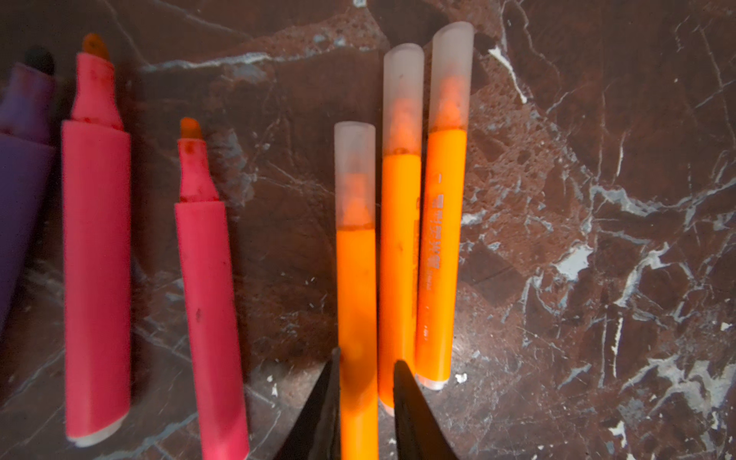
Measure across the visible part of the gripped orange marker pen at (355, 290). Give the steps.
True size: about 1.4 cm
Endpoints: (337, 290), (376, 290)
Apparent size = 376 - 337 = 39 px
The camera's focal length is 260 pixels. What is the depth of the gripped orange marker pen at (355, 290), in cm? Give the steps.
Depth = focal length * true size / apparent size = 260 * 1.4 / 39 = 9.3 cm
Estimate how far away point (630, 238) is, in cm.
13.4
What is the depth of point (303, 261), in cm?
10.5
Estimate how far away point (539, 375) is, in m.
0.132
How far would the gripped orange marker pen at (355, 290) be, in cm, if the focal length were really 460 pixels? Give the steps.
Depth = focal length * true size / apparent size = 460 * 1.4 / 39 = 16.5 cm
